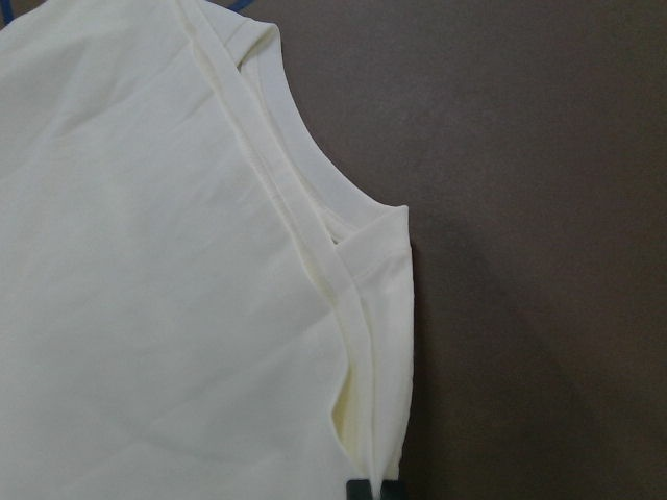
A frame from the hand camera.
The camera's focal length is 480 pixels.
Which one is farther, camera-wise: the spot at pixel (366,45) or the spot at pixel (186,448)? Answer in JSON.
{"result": "spot at pixel (366,45)"}
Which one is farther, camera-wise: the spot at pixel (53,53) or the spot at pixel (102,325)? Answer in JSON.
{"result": "spot at pixel (53,53)"}
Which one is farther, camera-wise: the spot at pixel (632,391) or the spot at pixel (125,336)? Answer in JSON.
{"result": "spot at pixel (125,336)"}
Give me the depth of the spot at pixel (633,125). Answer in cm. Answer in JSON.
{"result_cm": 22.3}
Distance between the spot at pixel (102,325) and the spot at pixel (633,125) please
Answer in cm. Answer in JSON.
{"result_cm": 28.8}
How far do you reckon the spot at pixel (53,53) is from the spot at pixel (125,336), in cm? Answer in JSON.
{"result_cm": 25.7}
